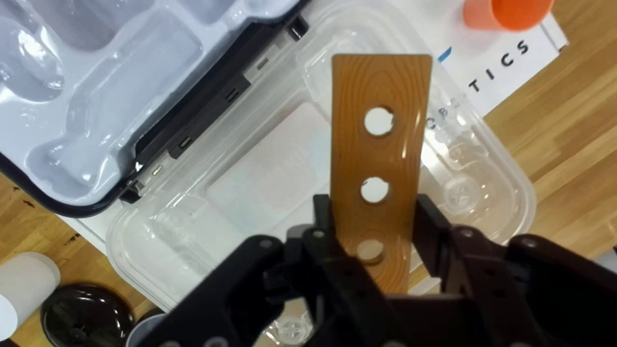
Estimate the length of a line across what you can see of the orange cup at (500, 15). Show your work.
Actual span: about 5.9 cm
Opposite edges: (463, 15), (546, 15)
Span in pixels = 546 - 463 = 83 px
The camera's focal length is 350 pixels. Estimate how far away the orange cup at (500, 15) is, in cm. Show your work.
Depth = focal length * actual span / span in pixels = 350 * 5.9 / 83 = 24.9 cm
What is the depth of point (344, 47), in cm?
27.5
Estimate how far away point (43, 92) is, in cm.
24.4
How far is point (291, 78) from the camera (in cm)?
27.1
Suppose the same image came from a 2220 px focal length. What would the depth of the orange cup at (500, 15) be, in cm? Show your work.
Depth = focal length * actual span / span in pixels = 2220 * 5.9 / 83 = 157.8 cm
